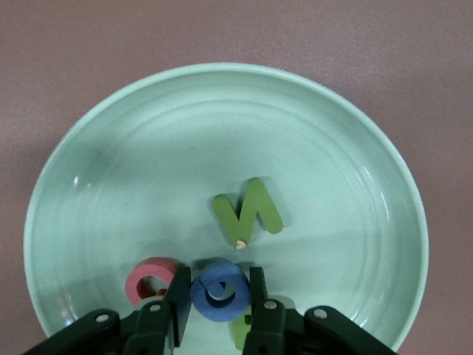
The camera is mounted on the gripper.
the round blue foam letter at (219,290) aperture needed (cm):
3
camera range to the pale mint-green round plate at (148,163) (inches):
6
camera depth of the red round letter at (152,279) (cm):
16
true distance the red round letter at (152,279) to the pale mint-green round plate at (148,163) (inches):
3
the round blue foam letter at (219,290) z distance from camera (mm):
149
